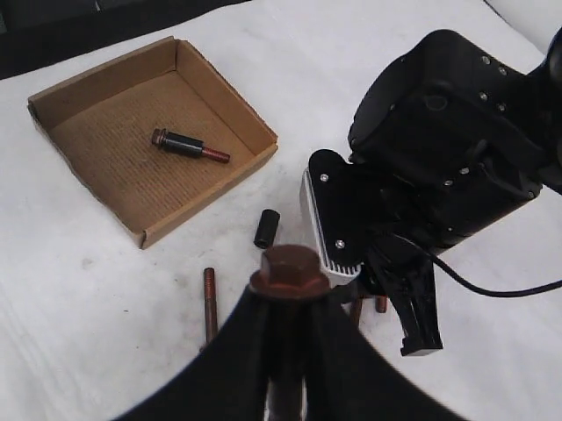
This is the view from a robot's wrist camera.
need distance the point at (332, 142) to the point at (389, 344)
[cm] I get 22 centimeters.
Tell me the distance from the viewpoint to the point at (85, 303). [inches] I'd say 13 inches.
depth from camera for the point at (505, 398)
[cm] I'd estimate 41 centimeters.
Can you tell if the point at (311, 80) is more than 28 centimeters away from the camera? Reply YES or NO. YES.
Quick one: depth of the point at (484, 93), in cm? Its depth is about 21 centimeters.
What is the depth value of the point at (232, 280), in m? Roughly 0.38 meters.
